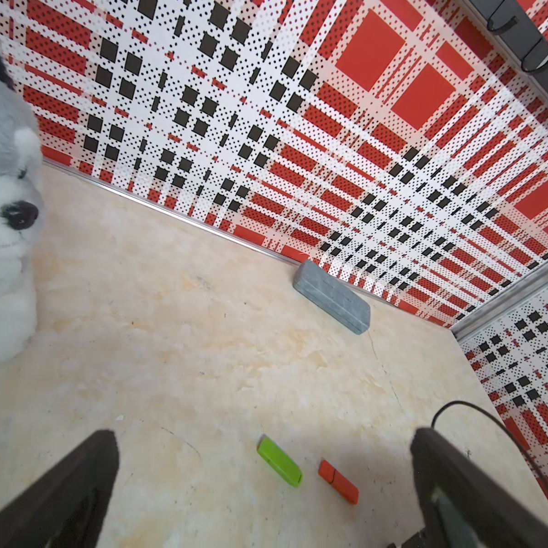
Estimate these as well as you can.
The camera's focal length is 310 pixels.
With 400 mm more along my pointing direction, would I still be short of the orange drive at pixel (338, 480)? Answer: No
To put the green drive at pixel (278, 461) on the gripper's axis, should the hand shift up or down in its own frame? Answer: down
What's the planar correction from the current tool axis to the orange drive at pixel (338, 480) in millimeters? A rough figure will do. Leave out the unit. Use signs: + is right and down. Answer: (+92, +291)
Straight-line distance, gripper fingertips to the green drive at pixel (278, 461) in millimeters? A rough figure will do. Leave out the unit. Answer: 292
